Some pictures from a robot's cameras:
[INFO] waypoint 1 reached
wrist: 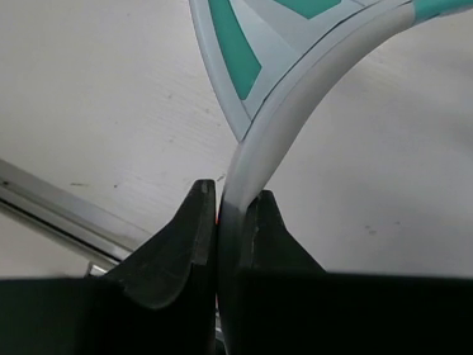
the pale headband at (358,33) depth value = 112 mm
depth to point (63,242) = 433 mm
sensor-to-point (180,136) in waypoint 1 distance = 399 mm
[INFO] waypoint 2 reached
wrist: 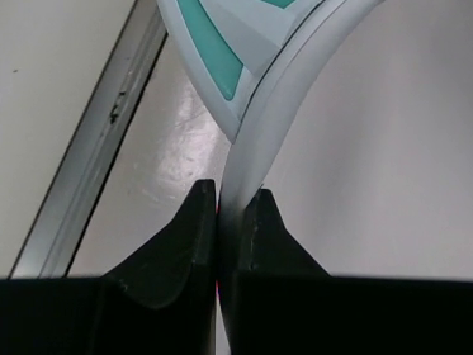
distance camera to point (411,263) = 602 mm
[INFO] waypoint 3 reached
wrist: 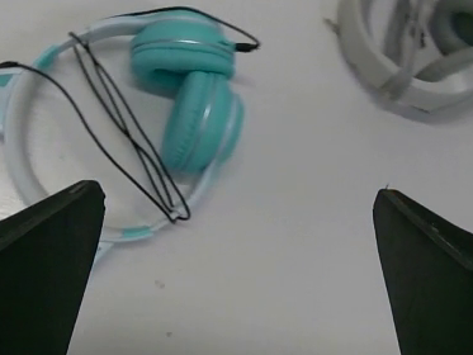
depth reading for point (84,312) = 397 mm
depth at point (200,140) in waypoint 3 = 390 mm
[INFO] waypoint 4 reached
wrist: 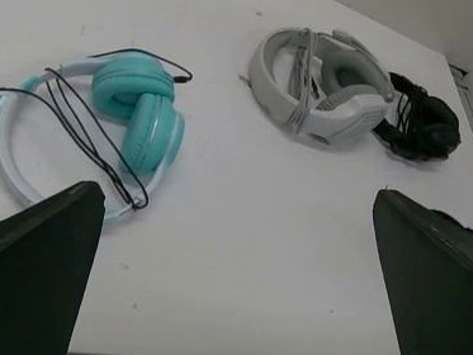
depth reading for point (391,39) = 1016 mm
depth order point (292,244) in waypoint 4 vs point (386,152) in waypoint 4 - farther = Point (386,152) in waypoint 4
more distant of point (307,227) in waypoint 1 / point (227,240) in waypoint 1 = Point (307,227) in waypoint 1
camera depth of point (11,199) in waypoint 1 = 453 mm
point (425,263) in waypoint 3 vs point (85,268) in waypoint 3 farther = Point (85,268) in waypoint 3
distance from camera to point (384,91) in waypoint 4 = 740 mm
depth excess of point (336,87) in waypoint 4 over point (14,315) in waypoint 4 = 680 mm
